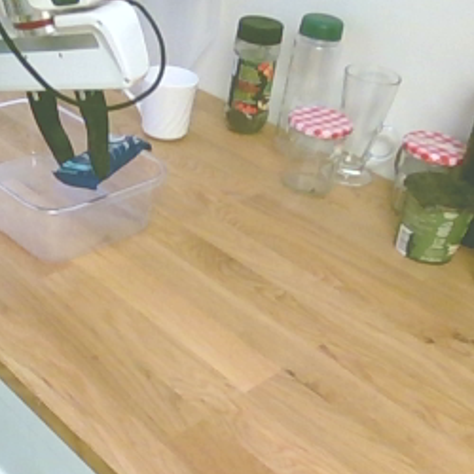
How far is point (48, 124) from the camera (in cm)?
78.2
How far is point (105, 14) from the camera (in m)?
0.658
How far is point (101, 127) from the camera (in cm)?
76.1
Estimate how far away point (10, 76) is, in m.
0.763
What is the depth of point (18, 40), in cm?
73.4
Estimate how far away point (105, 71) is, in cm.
69.5
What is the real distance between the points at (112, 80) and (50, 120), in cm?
10.9
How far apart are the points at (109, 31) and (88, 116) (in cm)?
10.4
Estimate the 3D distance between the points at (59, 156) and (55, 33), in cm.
13.7
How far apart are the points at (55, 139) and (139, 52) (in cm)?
14.7
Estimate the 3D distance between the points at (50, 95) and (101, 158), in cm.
8.3
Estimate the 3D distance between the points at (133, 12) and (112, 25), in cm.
3.6
